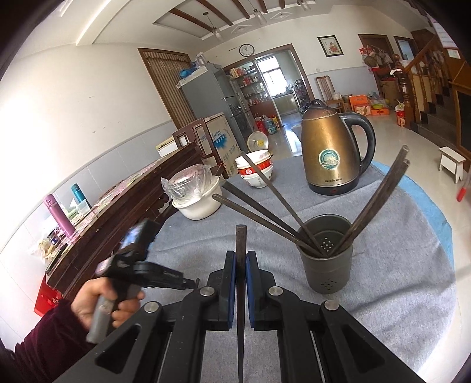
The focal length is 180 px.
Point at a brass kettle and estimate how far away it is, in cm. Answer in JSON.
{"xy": [334, 166], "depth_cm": 37.5}
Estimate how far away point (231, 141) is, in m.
2.497
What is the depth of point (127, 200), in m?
0.577
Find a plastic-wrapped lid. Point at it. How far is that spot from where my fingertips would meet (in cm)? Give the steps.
Where the fingertips would meet: pixel (239, 257), depth ≈ 12.9 cm
Plastic-wrapped lid: pixel (187, 186), depth ≈ 53.2 cm
Forward = object depth - fingertip depth = 53.2 - 12.9 = 40.3 cm
Right of the fingertips ≈ -15.6 cm
Down from the fingertips ≈ -10.0 cm
Distance = √(forward² + right² + down²) = √(40.3² + (-15.6)² + (-10.0)²) = 44.4 cm
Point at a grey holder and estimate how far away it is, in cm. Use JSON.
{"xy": [326, 274], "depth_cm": 20.4}
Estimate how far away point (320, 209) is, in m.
0.400
